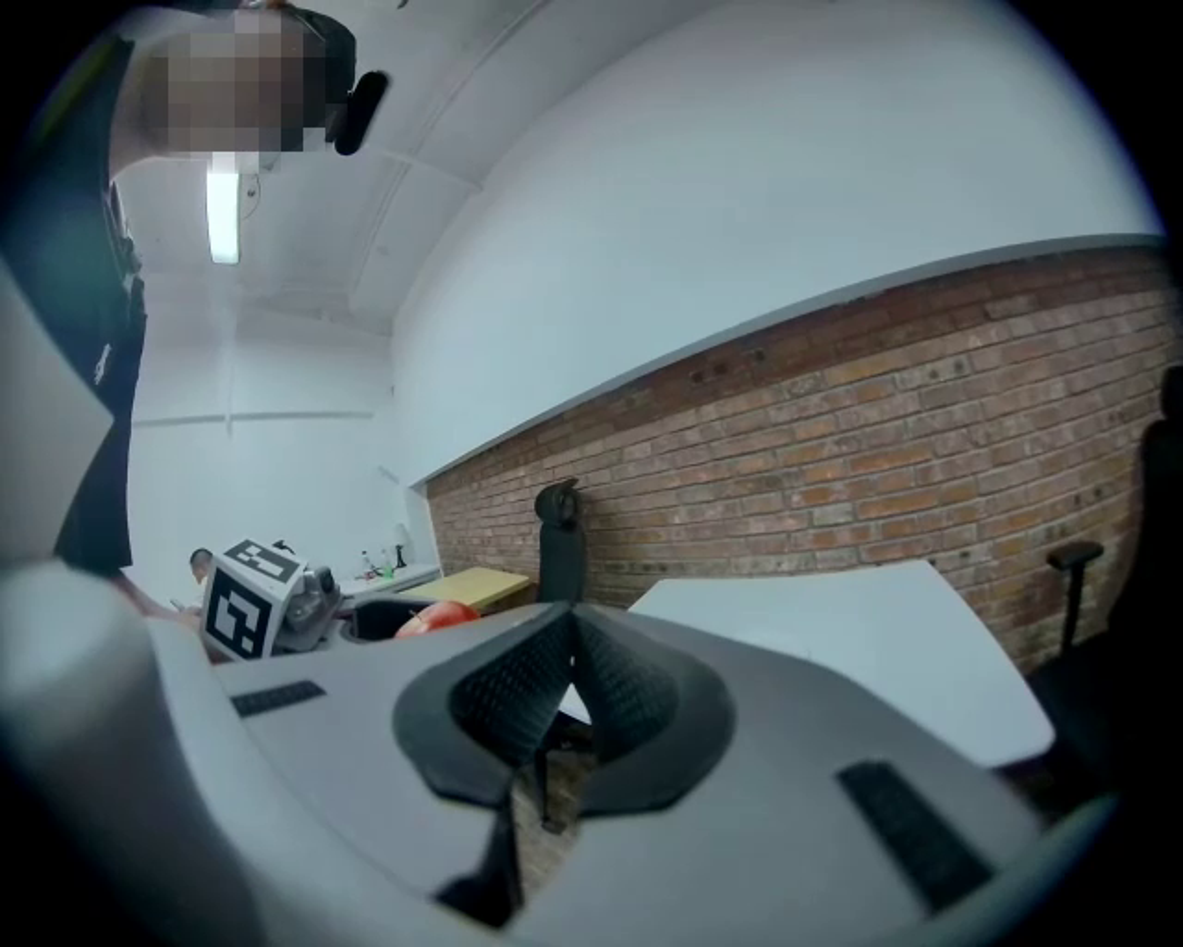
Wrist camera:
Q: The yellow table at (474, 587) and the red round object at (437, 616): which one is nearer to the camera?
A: The red round object
